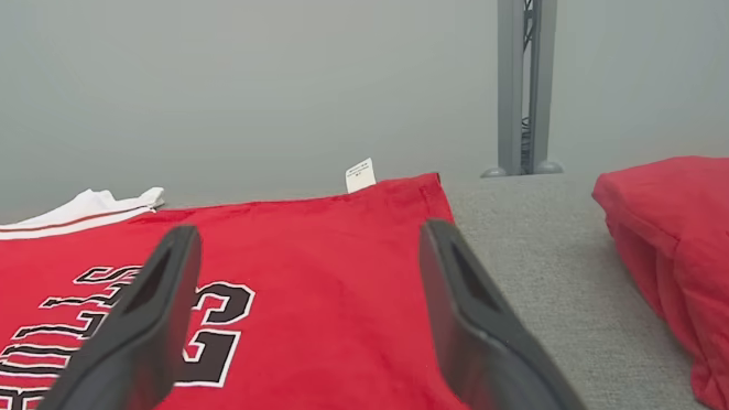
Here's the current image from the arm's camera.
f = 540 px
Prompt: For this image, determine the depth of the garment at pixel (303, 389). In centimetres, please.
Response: Roughly 28.0 cm.

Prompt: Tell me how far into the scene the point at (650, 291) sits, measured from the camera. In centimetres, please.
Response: 32.6 cm or so.

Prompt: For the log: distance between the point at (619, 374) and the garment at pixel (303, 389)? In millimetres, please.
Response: The distance is about 157 mm.

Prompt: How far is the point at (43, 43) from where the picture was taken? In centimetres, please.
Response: It's about 75.7 cm away.

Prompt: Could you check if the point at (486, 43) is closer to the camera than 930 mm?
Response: Yes

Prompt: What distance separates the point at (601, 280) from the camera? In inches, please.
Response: That's 13.8 in.

